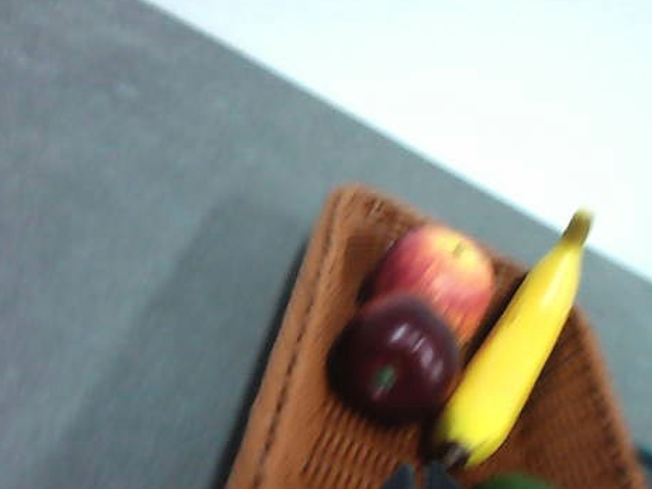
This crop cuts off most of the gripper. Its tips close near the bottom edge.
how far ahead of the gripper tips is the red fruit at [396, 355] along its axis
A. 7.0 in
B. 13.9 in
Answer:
A.
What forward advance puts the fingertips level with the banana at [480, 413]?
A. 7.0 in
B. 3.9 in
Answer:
A.
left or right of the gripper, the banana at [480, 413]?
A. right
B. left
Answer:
A.
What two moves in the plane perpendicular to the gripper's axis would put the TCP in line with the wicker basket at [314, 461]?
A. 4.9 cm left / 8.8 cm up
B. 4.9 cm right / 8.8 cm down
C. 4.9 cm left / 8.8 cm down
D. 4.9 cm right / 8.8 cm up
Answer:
C.
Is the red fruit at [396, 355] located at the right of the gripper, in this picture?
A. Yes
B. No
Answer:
B.
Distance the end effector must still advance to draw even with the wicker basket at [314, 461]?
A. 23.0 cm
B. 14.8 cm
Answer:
B.
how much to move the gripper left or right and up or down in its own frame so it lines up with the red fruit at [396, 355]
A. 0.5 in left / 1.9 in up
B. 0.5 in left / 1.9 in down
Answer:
B.
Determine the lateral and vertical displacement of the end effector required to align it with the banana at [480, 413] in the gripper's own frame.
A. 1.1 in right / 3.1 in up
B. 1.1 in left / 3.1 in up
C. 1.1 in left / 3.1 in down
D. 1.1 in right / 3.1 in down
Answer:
D.
